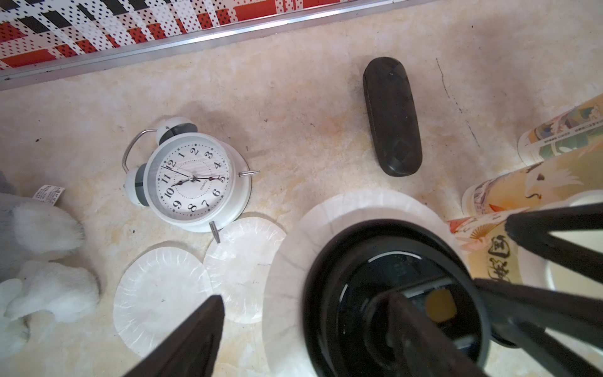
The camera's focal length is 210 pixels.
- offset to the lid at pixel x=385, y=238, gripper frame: right 37 mm, up 24 mm, forward 14 mm
